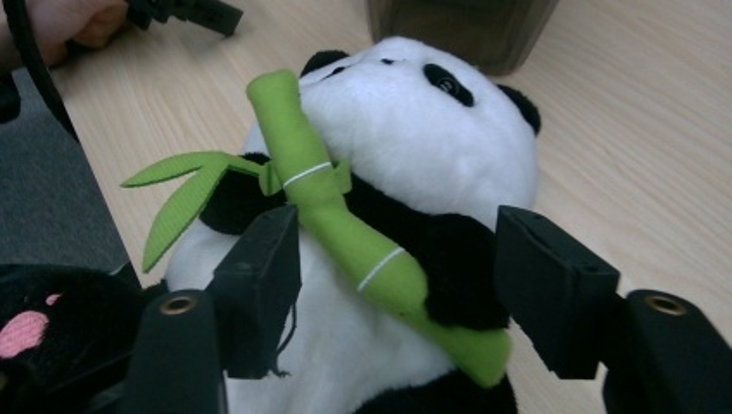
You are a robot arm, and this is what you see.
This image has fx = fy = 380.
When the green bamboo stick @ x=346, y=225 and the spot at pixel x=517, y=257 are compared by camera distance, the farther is the green bamboo stick @ x=346, y=225.
